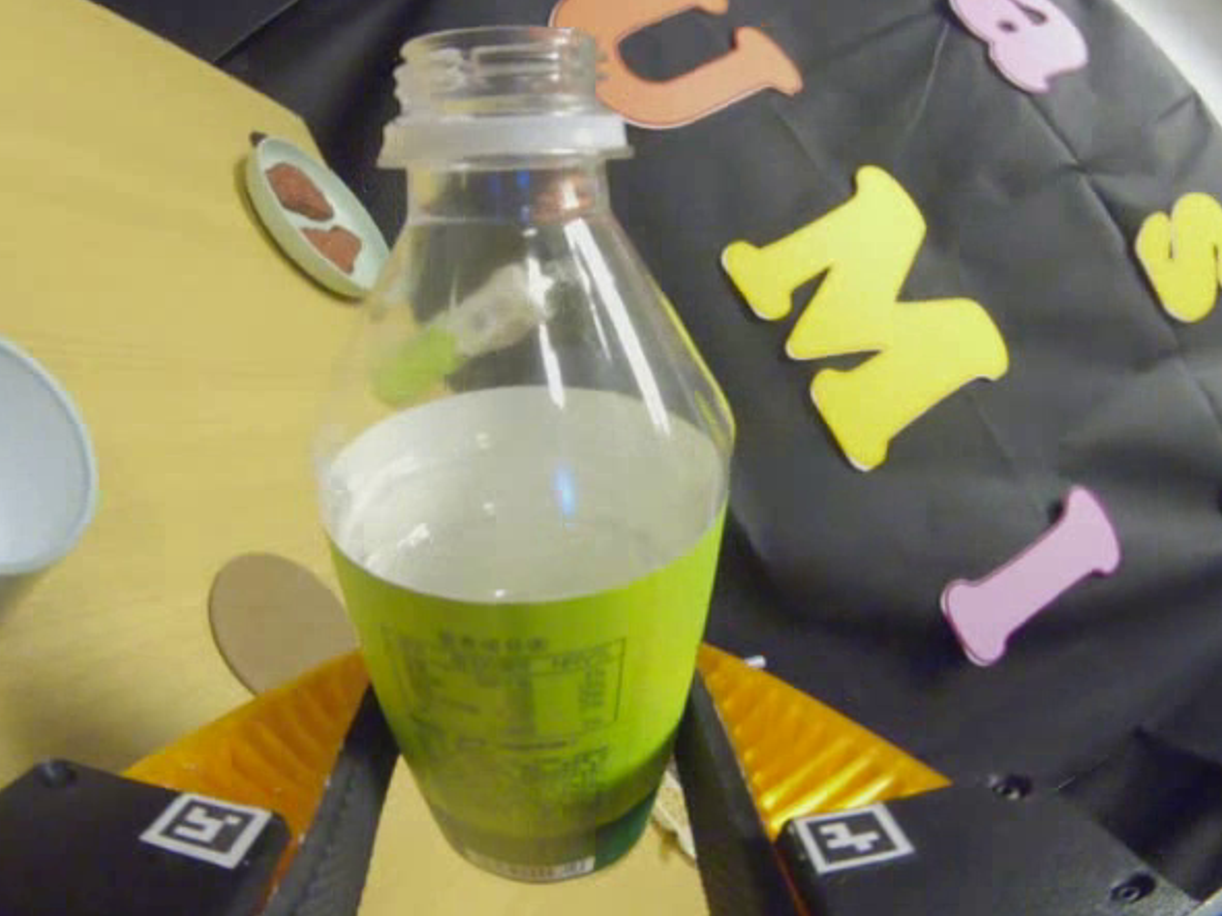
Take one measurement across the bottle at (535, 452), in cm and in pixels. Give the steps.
Real span ≈ 5.9 cm
Edges: (323, 412), (727, 489)
Apparent span = √((727 - 323)² + (489 - 412)²) = 411 px
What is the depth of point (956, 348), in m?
0.704
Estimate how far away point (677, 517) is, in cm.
8.7
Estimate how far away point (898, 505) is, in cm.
70.0
